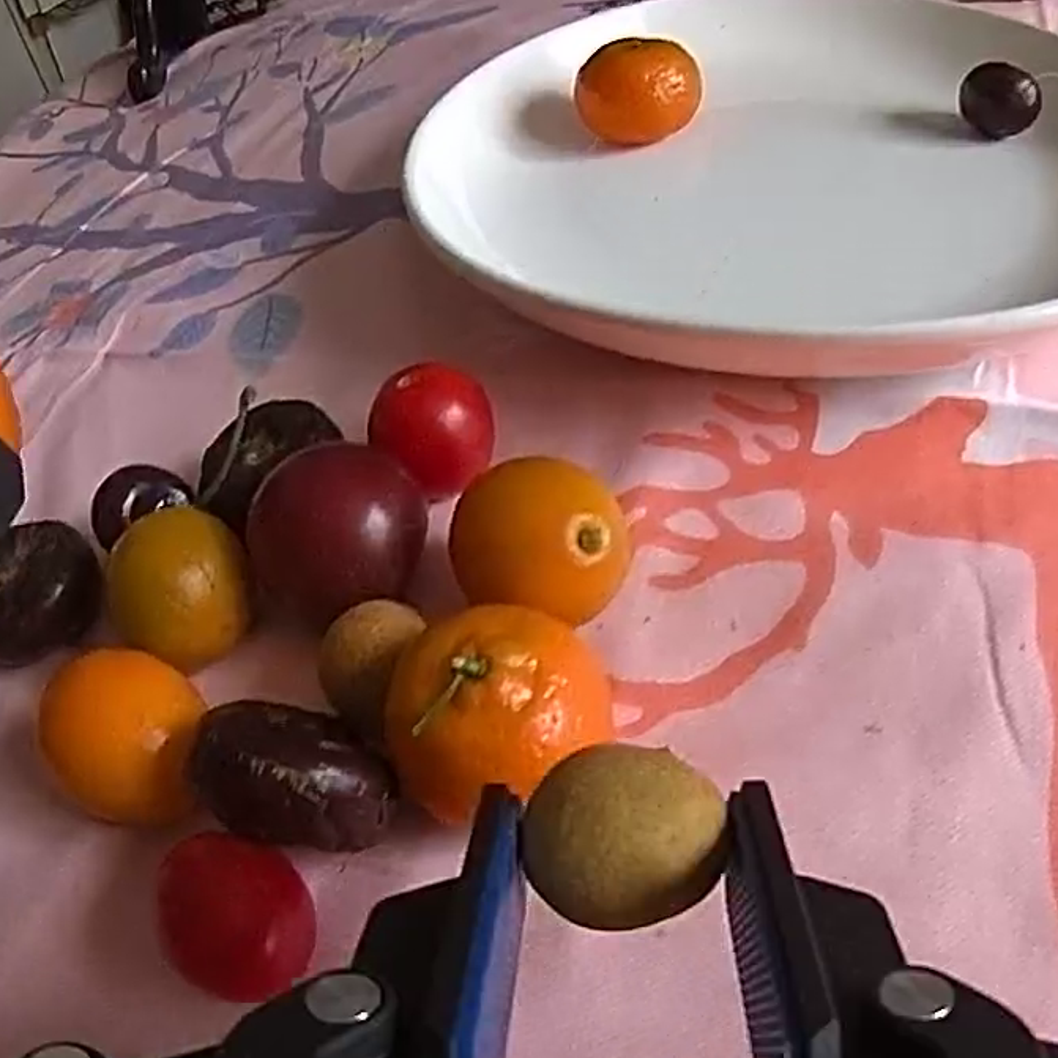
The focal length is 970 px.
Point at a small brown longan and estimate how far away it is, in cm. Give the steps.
Pixel: (623, 834)
Edges: (621, 933), (626, 744)
Size in the image = √((626 - 621)² + (933 - 744)²) = 189 px
Actual size ≈ 2.3 cm
Distance from the camera = focal length × actual size / size in the image = 970 × 2.3 / 189 = 11.8 cm
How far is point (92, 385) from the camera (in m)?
0.291
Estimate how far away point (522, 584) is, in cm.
18.3
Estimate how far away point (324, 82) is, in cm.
43.9
